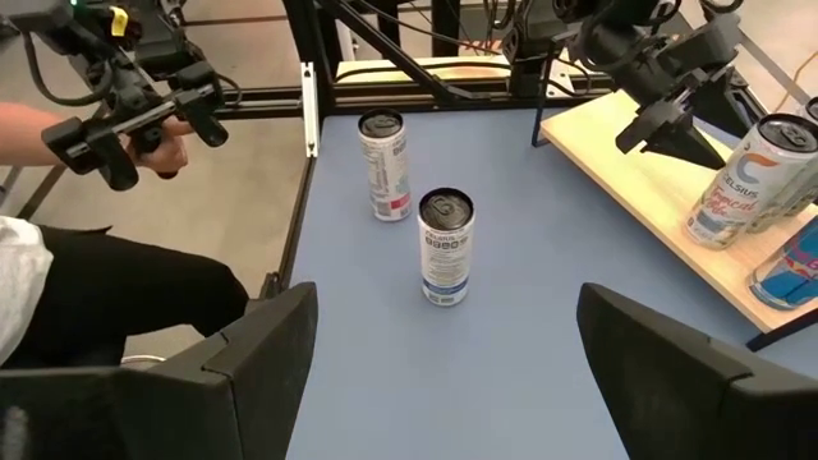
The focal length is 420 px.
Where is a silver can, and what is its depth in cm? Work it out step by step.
Pixel: (776, 151)
Edges: (728, 158), (773, 200)
Span in pixels = √((773 − 728)² + (200 − 158)²) = 62 px
Actual span ≈ 5.9 cm
Depth = focal length × actual span ÷ span in pixels = 420 × 5.9 ÷ 62 = 40.0 cm
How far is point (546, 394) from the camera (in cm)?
43.9
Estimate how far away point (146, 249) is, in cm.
75.1
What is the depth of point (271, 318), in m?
0.081
